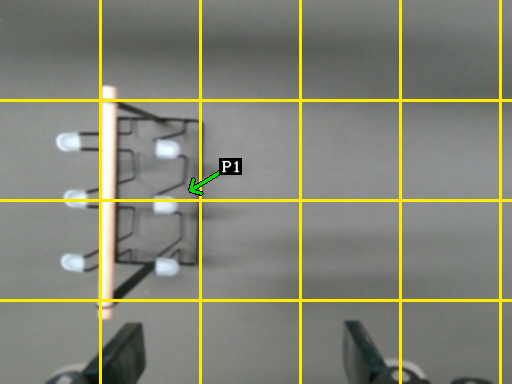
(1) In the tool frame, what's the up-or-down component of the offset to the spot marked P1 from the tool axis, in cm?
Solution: 6.9 centimetres up.
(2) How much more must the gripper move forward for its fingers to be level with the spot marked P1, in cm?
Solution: Approximately 37.7 centimetres.
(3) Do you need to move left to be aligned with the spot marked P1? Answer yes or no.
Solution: Yes.
